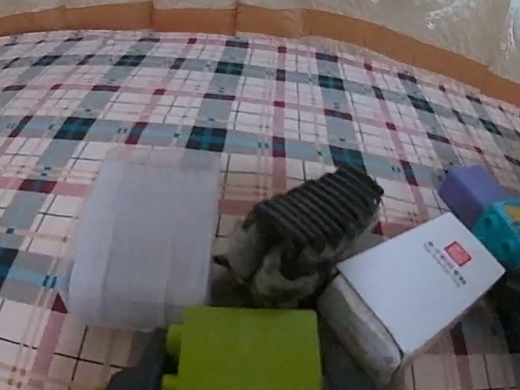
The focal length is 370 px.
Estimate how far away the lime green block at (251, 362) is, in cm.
9.9
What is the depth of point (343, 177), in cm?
13.7
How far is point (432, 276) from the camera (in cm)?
12.8
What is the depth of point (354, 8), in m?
0.313
